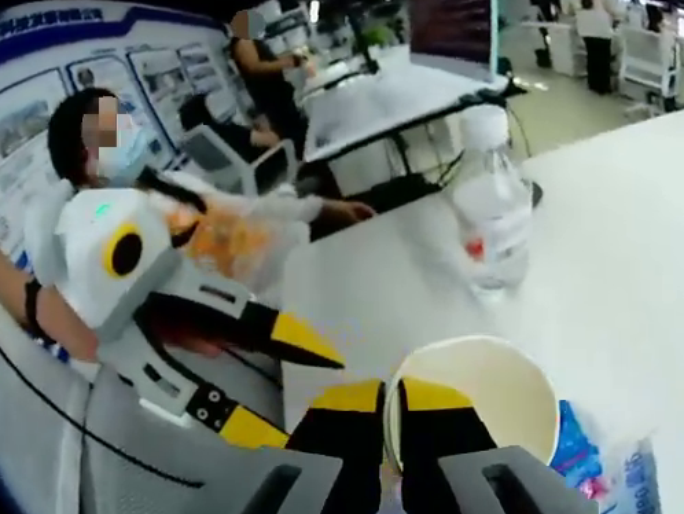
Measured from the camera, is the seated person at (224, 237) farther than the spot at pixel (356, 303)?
yes
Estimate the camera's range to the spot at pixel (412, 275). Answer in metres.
0.313
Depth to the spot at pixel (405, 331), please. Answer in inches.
10.5
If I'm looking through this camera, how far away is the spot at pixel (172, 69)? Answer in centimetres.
213.0
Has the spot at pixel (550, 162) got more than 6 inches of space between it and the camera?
yes
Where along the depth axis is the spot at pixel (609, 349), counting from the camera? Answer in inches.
6.2
